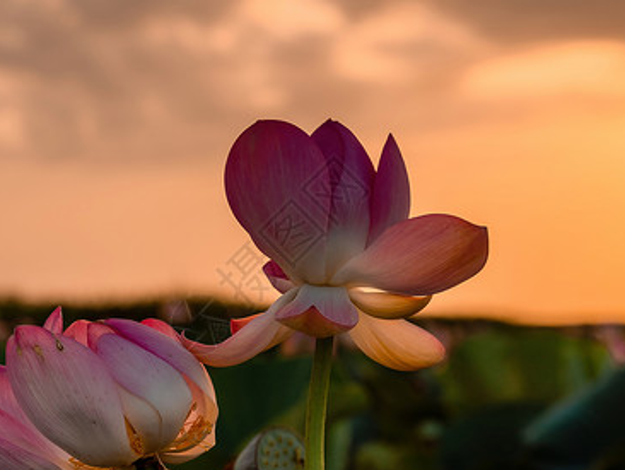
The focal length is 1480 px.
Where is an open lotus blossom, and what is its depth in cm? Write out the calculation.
Location: (338, 246)
Edge pixels: (236, 144), (444, 352)
Span in the image = sqrt((444 - 236)**2 + (352 - 144)**2) = 294 px
Physical span ~ 18.0 cm
Distance from the camera = focal length * physical span / span in the image = 1480 * 18.0 / 294 = 90.6 cm
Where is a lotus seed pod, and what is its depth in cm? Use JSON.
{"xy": [272, 465], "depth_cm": 100.4}
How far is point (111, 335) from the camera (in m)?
0.881
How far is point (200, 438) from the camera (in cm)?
91.8
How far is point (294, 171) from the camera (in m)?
0.864
